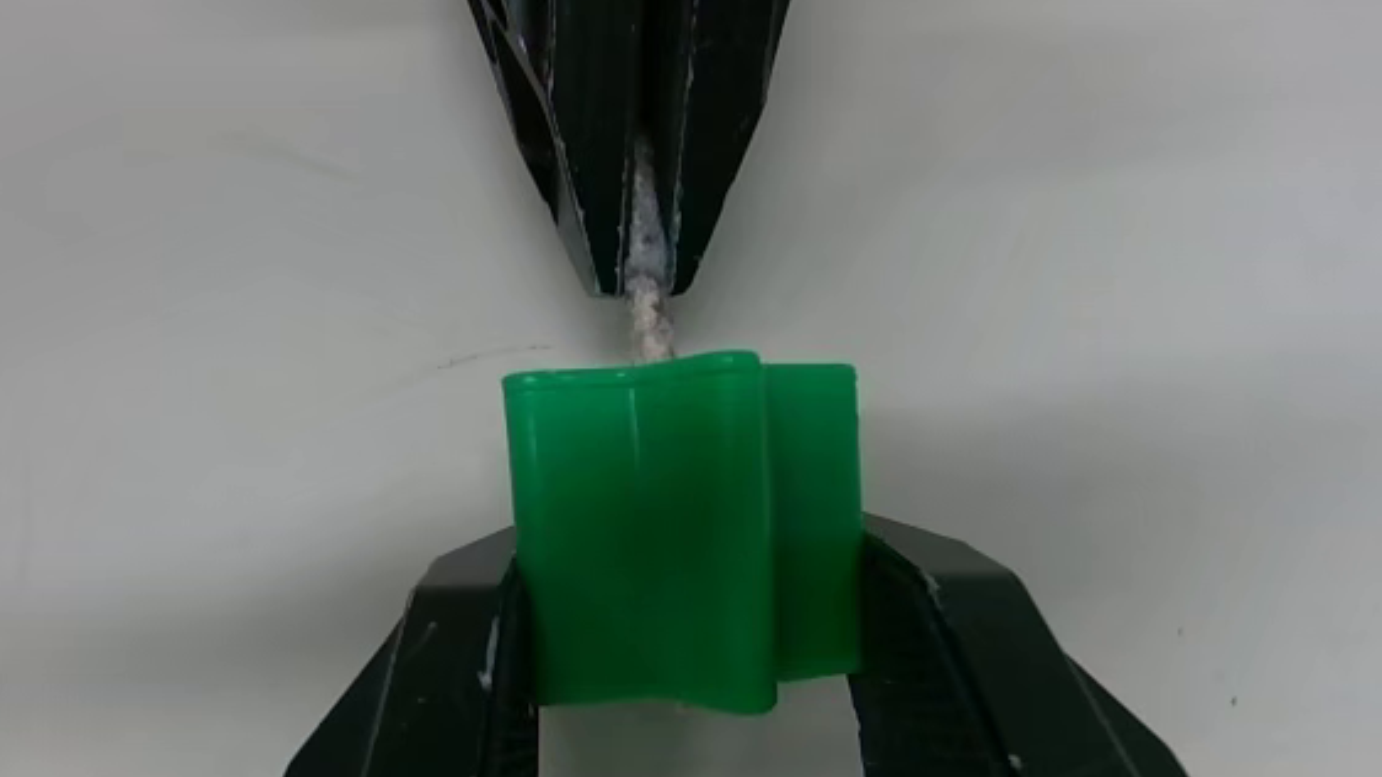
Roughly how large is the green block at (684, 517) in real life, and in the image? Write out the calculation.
Actual span: about 2.9 cm
Endpoints: (678, 359), (692, 701)
Span in pixels = sqrt((692 - 678)^2 + (701 - 359)^2) = 342 px
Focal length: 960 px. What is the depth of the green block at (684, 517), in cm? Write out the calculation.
Distance from the camera = focal length * actual span / span in pixels = 960 * 2.9 / 342 = 8.1 cm
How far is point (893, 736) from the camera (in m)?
0.08
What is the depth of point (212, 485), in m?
0.10
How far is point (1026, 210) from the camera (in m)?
0.12
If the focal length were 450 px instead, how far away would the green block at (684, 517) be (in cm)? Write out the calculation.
Distance from the camera = focal length * actual span / span in pixels = 450 * 2.9 / 342 = 3.8 cm
